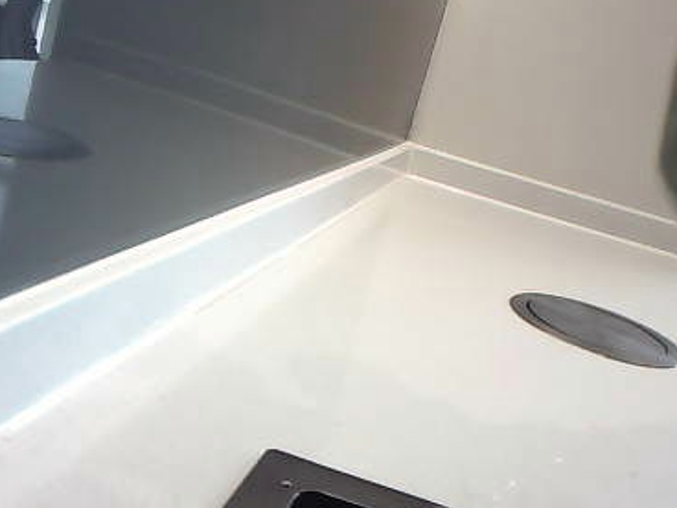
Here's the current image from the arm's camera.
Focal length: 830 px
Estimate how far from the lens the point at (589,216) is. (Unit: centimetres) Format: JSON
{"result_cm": 127.0}

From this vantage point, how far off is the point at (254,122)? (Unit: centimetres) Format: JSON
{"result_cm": 64.1}

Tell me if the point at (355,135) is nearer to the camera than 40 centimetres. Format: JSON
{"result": false}

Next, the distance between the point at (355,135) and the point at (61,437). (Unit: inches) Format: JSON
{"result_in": 24.8}

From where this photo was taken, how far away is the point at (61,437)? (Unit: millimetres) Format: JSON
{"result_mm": 391}

